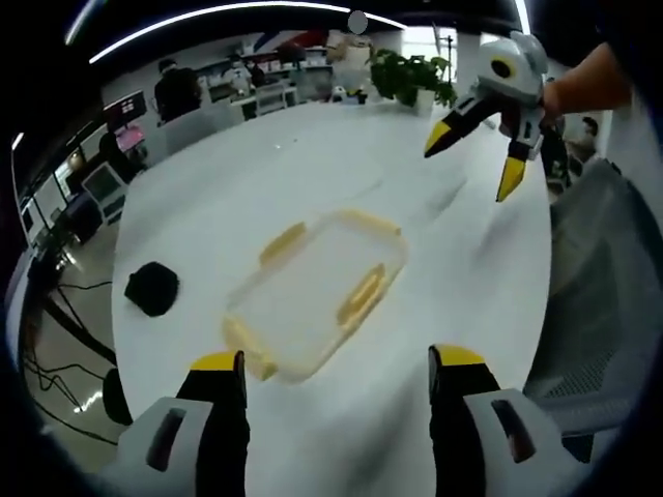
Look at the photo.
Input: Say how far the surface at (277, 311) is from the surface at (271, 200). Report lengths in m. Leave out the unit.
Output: 0.189
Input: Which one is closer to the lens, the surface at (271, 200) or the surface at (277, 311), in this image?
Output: surface at (277, 311)
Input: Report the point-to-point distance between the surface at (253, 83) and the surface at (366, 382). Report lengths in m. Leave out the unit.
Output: 4.514
